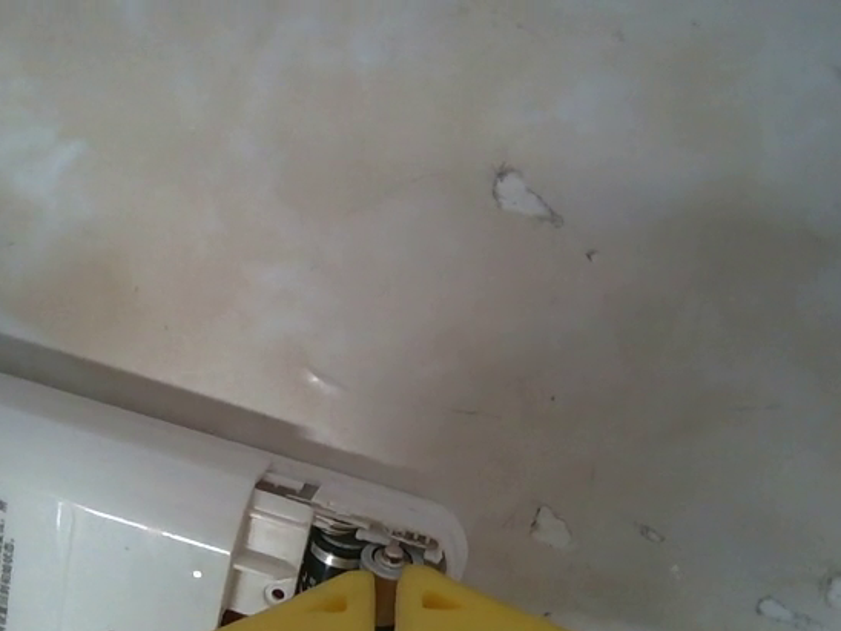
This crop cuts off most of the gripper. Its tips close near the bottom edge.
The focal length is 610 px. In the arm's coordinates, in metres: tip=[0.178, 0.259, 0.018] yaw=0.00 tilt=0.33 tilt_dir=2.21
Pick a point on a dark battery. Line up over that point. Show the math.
Dark battery: at (335, 548)
Where the gripper would land: (396, 559)
Error right in the picture ≈ -0.008 m
Error up in the picture ≈ 0.007 m
Picture right, in the arm's axes = (cos(yaw), sin(yaw)) = (cos(0.00), sin(0.00)) = (1.000, 0.000)
Picture up, in the arm's axes = (-sin(yaw), cos(yaw)) = (0.000, 1.000)
Move = error right * picture right + error up * picture up = -0.008 * (1.000, 0.000) + 0.007 * (0.000, 1.000) = (-0.008, 0.007) m
Goal = tip + move = (0.178, 0.259) + (-0.008, 0.007) = (0.170, 0.266) m
Distance to move = sqrt((-0.008)^2 + 0.007^2) = 0.011 m
Lined up already (within 0.02 m)? 0.011 < 0.02, so yes
